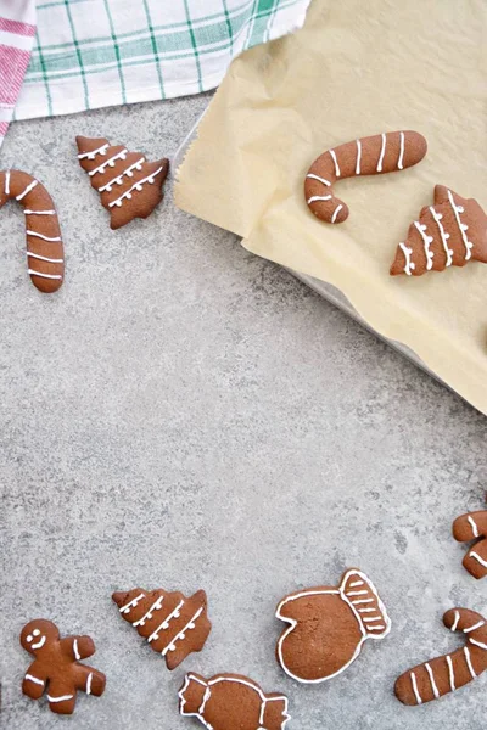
1. 22 inches — is the point at (140, 97) closer than that to the camera? Write 1 for yes and 0 for no.
0
2. What's the z-distance of the point at (7, 23) from the camera?
roughly 32.6 inches
3. What's the range from the camera to the christmas tree cookie at (122, 179)?
roughly 32.7 inches
4. What's the camera's distance to the baking tray?
roughly 32.2 inches
5. Any idea how far the christmas tree cookie at (122, 179) is from the baking tray at (320, 284)?
roughly 5.7 inches
6. How far does the camera sit from the point at (378, 20)?
roughly 32.0 inches
